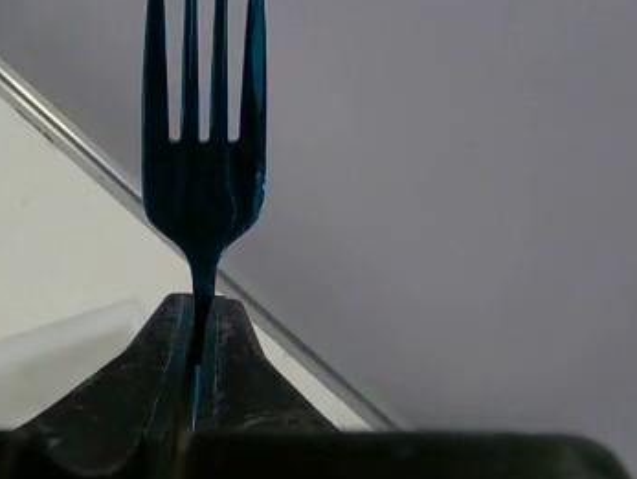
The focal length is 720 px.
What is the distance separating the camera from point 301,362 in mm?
485

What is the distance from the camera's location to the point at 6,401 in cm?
22.0

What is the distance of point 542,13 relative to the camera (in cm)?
39.6

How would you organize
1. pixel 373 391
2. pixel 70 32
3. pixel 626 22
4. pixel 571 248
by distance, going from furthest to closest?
1. pixel 373 391
2. pixel 571 248
3. pixel 70 32
4. pixel 626 22

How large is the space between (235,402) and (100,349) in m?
0.186

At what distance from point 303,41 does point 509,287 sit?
21.2 centimetres

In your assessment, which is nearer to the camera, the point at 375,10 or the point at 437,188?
the point at 375,10

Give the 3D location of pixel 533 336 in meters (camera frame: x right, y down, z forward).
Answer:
(0.146, 0.067, 0.515)

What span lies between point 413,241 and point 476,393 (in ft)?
0.459

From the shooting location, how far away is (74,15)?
43.2 cm

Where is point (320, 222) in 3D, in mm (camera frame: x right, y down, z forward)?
(0, -11, 485)

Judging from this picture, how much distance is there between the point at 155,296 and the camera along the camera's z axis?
399 millimetres

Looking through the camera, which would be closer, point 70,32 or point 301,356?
point 70,32

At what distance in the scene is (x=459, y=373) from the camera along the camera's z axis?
1.774 ft

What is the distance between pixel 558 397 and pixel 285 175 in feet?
0.849

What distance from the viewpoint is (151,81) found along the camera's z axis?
130 millimetres

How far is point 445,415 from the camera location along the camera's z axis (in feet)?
1.848

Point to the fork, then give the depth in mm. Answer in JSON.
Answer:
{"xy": [204, 182], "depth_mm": 136}
